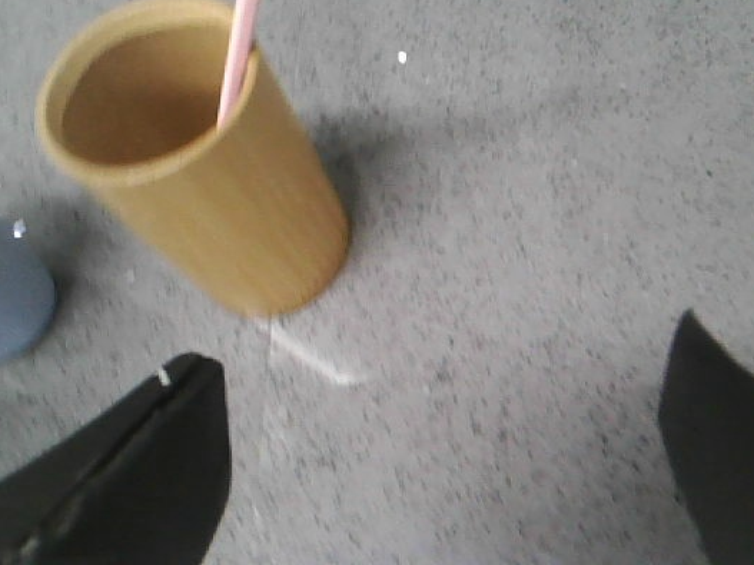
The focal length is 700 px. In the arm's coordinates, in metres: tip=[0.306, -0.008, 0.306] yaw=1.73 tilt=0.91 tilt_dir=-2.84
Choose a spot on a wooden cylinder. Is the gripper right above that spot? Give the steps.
Wooden cylinder: pixel (235, 200)
Going straight down, the gripper lands at: (537, 535)
Offset right in the picture: about -0.093 m
Offset up in the picture: about 0.104 m
Picture right, in the arm's axes = (cos(yaw), sin(yaw)) = (cos(1.73), sin(1.73)) = (-0.159, 0.987)
Picture up, in the arm's axes = (-sin(yaw), cos(yaw)) = (-0.987, -0.159)
Move = offset right * picture right + offset up * picture up = -0.093 * (-0.159, 0.987) + 0.104 * (-0.987, -0.159) = (-0.088, -0.108) m
Target = tip + move = (0.306, -0.008) + (-0.088, -0.108) = (0.218, -0.116) m
Distance to move = sqrt((-0.088)^2 + (-0.108)^2) = 0.139 m
Lined up (within 0.02 m)? 0.139 >= 0.02, so no
